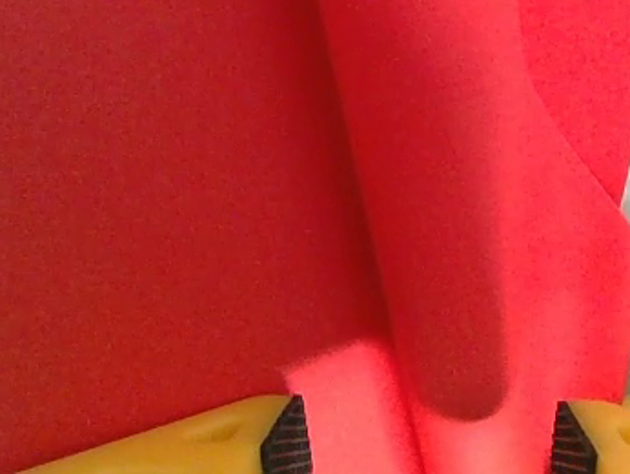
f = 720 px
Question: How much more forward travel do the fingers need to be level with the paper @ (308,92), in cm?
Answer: 0.7 centimetres

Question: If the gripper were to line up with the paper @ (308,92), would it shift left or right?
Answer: left

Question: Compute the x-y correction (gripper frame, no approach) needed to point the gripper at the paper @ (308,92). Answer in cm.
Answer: left: 1.4 centimetres and up: 4.4 centimetres

